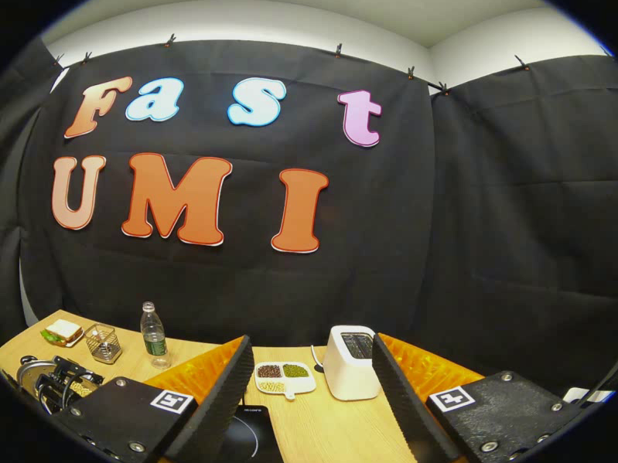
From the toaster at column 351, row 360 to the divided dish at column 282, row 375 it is 0.23 meters.
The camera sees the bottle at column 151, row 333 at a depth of 0.47 meters.
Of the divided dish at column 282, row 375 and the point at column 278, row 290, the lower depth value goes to the divided dish at column 282, row 375.
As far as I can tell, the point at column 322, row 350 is 0.70 meters from the camera.
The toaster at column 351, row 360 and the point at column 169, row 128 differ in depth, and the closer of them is the toaster at column 351, row 360.
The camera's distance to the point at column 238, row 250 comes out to 0.67 meters.
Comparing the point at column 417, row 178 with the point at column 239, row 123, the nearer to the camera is the point at column 239, row 123.
